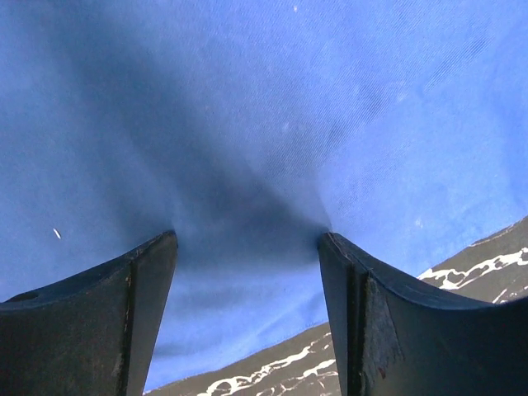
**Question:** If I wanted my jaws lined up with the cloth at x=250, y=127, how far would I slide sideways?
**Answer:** Right by 0.3 cm.

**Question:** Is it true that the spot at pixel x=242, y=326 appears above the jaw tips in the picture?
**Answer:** No.

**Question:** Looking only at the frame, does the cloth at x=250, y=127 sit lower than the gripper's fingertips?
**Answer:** No.

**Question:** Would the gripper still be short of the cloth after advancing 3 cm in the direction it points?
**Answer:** No.

